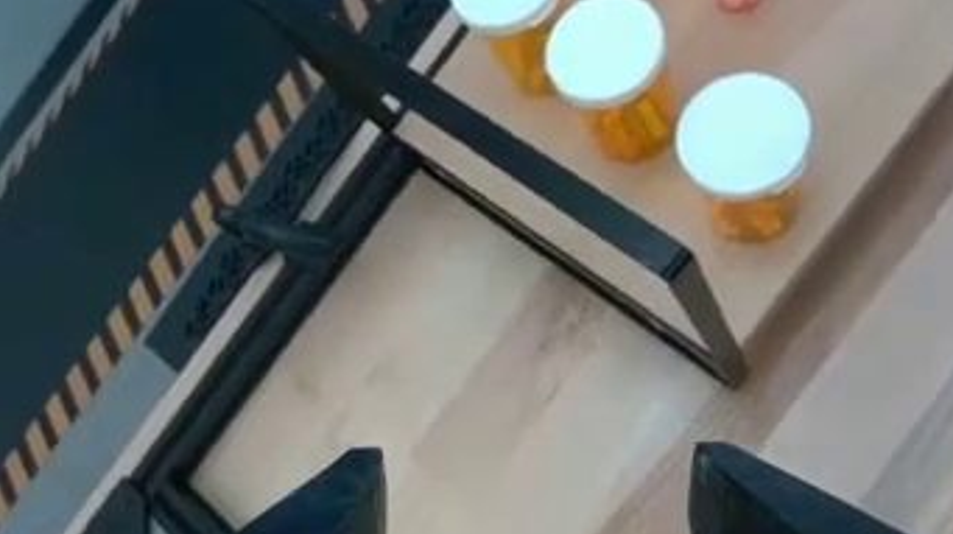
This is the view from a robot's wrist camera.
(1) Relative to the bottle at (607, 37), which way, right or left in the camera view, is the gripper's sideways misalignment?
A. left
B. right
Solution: A
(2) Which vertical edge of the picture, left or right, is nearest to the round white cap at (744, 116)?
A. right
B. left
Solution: A
